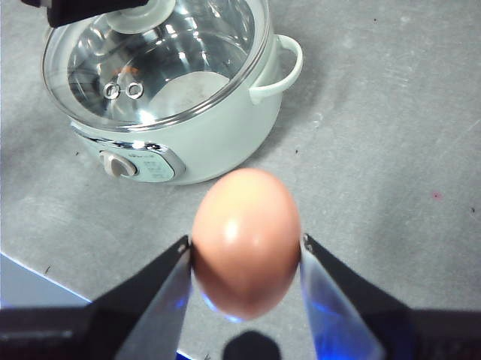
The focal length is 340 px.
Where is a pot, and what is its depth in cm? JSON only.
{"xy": [203, 142], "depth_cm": 33.0}
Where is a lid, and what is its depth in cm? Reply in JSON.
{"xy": [173, 60], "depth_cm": 46.7}
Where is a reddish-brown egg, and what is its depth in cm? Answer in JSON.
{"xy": [244, 240], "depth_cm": 10.9}
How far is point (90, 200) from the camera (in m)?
0.436
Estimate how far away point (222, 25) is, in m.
0.413
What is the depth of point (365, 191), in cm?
38.2
